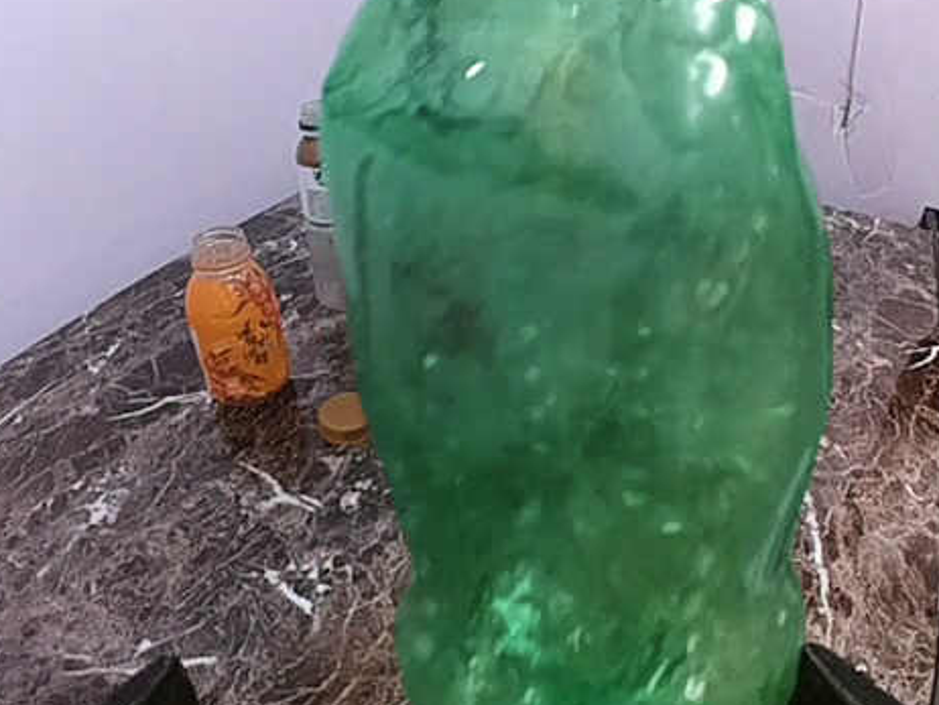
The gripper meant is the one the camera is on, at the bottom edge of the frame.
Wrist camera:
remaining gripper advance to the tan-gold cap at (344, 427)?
306 mm.
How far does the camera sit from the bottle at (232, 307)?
426 mm.
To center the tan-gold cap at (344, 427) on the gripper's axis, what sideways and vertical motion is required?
Left: 86 mm, down: 144 mm.
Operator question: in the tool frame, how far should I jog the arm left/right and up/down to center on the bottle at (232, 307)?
Left: 158 mm, down: 73 mm.
